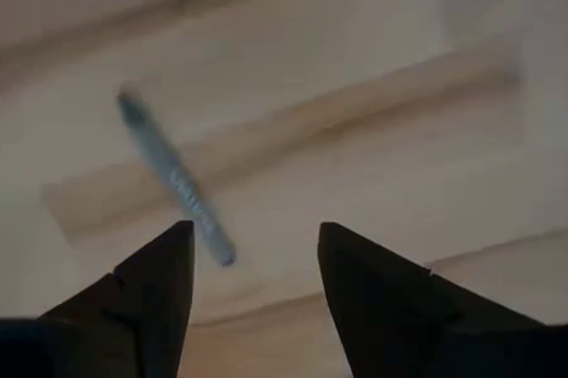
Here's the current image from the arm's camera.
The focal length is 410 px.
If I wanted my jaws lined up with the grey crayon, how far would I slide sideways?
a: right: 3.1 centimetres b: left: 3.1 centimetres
b
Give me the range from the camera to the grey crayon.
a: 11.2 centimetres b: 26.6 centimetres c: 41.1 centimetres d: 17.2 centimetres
d
